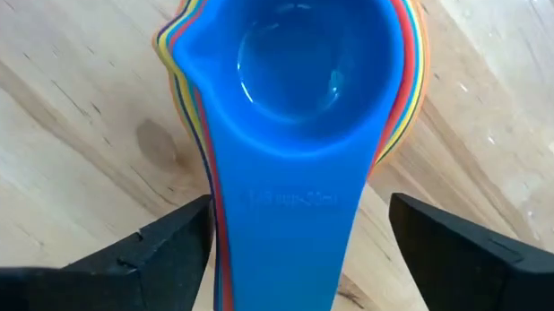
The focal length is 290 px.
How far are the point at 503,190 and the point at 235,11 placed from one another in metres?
0.175

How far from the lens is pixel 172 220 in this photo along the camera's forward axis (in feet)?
0.261

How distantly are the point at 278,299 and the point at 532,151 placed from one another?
16.6 cm

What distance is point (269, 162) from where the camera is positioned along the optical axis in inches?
3.08

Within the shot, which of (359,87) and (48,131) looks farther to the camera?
(48,131)

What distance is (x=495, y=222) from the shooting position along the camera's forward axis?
0.548 ft

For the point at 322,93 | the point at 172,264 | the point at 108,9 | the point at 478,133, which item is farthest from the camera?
the point at 478,133

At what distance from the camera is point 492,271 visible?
0.203 ft

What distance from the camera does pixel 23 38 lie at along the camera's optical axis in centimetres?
13.6

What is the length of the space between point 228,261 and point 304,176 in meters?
0.035

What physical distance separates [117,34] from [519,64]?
8.10 inches

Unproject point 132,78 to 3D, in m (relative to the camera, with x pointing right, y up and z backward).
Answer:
(-0.071, 0.038, -0.142)

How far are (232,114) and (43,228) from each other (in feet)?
0.464

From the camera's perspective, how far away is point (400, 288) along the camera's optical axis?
171 mm

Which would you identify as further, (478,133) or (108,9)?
(478,133)

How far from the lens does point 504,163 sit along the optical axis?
0.529ft

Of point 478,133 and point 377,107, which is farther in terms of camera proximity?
point 478,133

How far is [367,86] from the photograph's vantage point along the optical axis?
82 mm

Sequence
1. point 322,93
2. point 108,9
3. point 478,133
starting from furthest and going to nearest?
point 478,133, point 108,9, point 322,93

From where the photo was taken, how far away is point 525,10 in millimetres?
148

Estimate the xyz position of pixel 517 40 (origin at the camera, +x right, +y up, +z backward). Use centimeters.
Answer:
(12.6, 6.0, -15.0)

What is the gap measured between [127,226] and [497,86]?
0.693 ft

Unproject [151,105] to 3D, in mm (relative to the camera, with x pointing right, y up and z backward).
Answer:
(-62, 25, -145)
